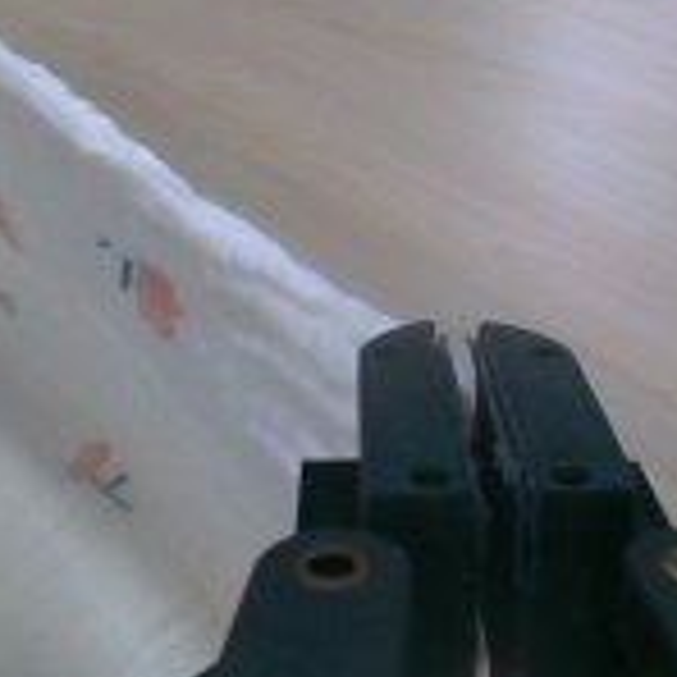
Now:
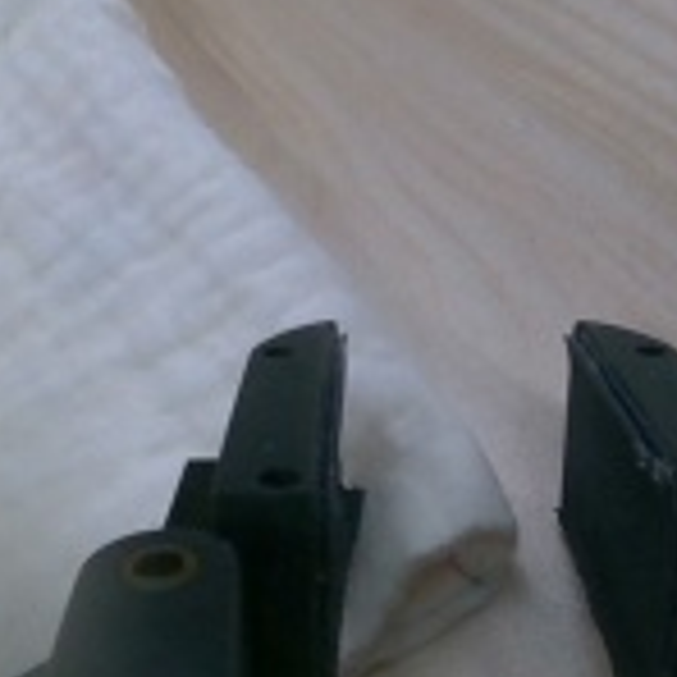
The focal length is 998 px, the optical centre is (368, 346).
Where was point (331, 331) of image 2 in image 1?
on the gripper
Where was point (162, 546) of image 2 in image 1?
on the gripper
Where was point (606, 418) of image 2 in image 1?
on the gripper
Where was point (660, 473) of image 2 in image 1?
on the gripper
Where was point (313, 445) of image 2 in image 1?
on the gripper
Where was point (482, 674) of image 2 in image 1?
out of view
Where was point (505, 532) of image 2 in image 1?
out of view
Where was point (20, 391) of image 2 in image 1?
out of view
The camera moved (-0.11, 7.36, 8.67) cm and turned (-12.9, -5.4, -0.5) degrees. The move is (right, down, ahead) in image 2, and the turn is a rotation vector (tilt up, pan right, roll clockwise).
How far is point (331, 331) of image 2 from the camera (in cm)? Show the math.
Same point in image 1: it moves with the camera, so can't triangulate
Depth ≈ 9.5 cm
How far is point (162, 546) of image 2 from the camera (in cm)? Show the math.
Same point in image 1: it moves with the camera, so can't triangulate
Depth ≈ 7.0 cm
